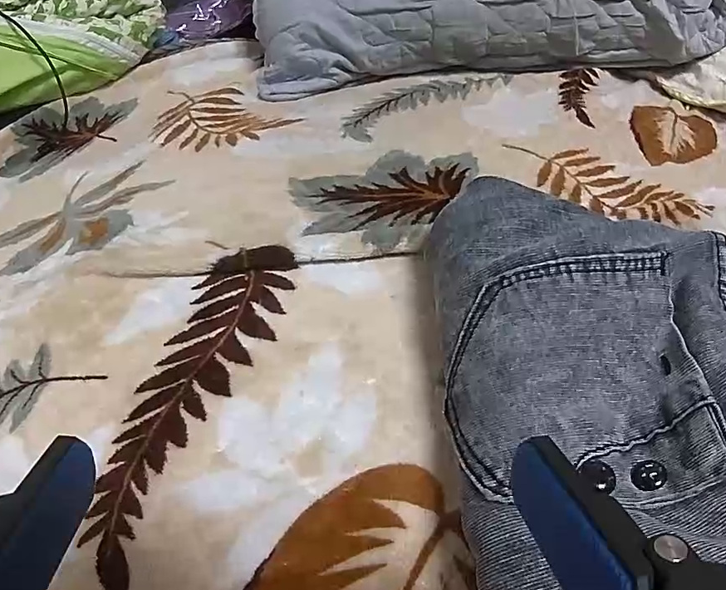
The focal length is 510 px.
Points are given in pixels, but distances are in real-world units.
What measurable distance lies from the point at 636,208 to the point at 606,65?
324mm

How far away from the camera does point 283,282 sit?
0.995ft

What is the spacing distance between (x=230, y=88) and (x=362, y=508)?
0.476m

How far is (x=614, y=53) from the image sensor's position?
0.524 meters

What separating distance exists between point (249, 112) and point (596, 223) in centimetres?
37.5

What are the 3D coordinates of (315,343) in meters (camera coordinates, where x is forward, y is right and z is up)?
(0.270, -0.025, -0.026)

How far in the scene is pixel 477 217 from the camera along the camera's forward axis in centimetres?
26.5

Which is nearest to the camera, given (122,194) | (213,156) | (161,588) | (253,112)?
(161,588)

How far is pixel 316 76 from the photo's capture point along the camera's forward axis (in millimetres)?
523

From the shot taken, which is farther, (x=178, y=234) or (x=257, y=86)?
(x=257, y=86)

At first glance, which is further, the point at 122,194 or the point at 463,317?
the point at 122,194

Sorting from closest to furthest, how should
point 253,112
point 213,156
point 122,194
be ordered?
point 122,194 → point 213,156 → point 253,112

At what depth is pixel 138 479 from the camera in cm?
20.7

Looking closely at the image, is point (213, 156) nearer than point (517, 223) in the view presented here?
No

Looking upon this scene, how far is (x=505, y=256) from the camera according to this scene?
0.238m

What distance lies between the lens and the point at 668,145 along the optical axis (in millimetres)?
442

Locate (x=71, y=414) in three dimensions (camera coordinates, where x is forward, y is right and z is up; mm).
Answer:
(230, -150, -63)

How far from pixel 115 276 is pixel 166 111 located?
0.930 ft

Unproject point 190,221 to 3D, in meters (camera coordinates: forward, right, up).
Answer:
(0.356, -0.125, 0.054)

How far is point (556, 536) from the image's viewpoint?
0.293ft

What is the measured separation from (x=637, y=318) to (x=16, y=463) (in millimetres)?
311

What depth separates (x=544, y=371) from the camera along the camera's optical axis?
0.652ft

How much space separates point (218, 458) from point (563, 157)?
37.1 centimetres
